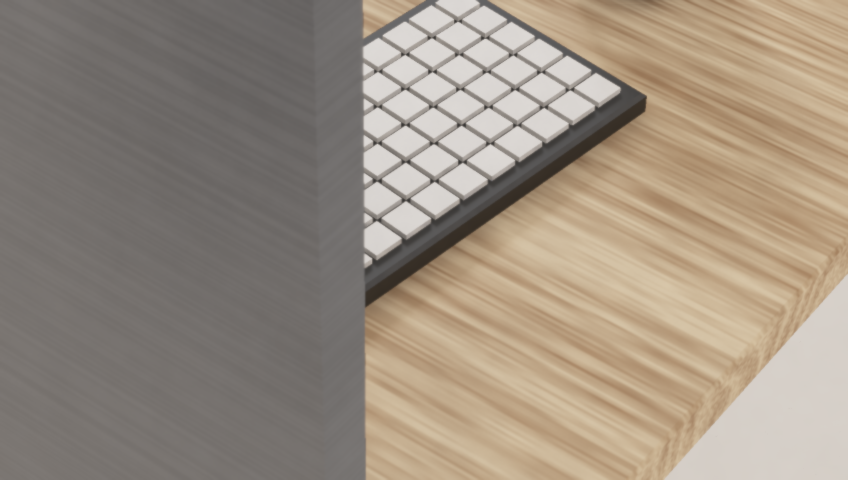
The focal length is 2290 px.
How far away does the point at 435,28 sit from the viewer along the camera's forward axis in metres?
1.155

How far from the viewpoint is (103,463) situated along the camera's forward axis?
0.779 m

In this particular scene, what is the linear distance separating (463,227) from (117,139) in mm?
415

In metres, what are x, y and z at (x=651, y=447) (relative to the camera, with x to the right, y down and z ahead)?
(0.097, 0.088, 0.977)

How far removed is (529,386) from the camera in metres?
1.001

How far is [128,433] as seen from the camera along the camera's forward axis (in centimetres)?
75.6

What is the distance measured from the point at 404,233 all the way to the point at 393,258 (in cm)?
1.5

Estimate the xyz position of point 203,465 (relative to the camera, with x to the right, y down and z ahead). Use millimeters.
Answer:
(-71, 72, 737)

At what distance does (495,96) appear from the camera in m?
1.117

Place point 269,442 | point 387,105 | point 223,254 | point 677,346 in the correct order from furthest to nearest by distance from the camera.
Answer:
1. point 387,105
2. point 677,346
3. point 269,442
4. point 223,254

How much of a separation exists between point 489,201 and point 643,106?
0.110 metres

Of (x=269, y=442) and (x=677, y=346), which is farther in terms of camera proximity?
(x=677, y=346)

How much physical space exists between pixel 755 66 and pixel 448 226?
208 mm

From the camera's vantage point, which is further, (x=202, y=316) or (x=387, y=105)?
(x=387, y=105)

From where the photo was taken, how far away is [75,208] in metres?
0.696

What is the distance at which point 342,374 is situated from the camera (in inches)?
26.52

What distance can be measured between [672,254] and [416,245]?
0.120 metres

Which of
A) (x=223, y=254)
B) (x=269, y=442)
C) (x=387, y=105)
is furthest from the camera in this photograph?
(x=387, y=105)

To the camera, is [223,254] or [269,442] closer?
[223,254]

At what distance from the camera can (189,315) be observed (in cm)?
69.0

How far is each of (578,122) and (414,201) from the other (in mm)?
100

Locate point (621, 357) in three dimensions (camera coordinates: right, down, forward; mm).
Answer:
(87, 52, 1015)

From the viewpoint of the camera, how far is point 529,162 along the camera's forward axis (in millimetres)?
1087
